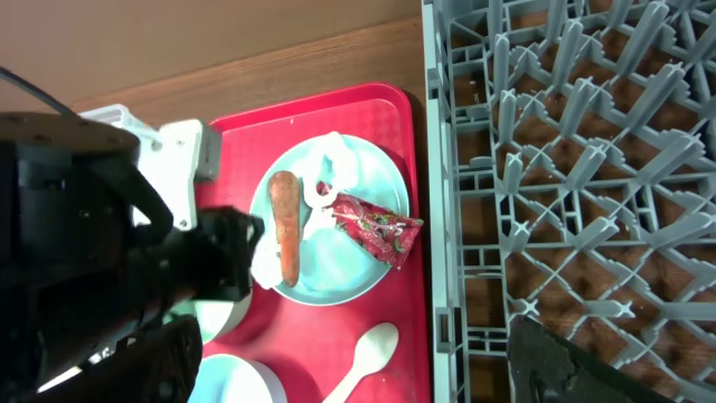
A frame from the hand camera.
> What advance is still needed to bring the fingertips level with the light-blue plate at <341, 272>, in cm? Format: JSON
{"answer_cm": 24.0}
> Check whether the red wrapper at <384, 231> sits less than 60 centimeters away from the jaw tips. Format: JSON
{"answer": true}
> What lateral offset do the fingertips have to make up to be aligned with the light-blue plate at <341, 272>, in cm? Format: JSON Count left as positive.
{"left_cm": 1.5}
